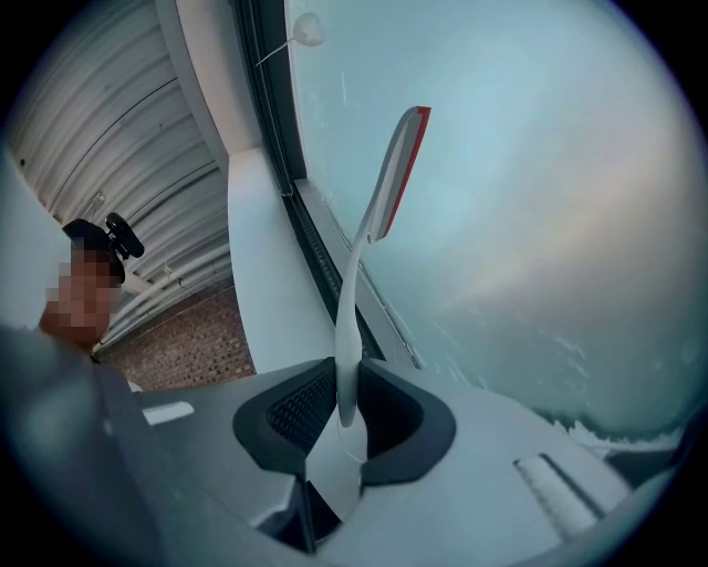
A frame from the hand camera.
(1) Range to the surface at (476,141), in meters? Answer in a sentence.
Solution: The depth of the surface at (476,141) is 0.066m.
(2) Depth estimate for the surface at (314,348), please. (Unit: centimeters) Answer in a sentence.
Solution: The range from the camera to the surface at (314,348) is 39.8cm.
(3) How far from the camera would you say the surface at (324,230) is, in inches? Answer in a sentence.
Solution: The camera is separated from the surface at (324,230) by 17.1in.
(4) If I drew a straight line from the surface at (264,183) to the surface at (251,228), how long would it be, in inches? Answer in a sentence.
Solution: The Euclidean distance from the surface at (264,183) to the surface at (251,228) measures 10.9in.
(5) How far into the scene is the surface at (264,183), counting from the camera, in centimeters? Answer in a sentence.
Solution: Seen from the camera, the surface at (264,183) lies at a depth of 64.4cm.
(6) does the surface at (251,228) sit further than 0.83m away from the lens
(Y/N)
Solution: N.
